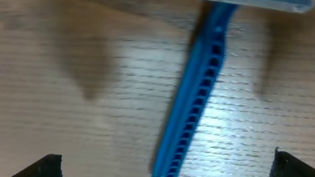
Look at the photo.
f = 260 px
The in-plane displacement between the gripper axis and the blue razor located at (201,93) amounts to 17 millimeters right and 19 millimeters up.
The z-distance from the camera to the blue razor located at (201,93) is 105 millimeters.
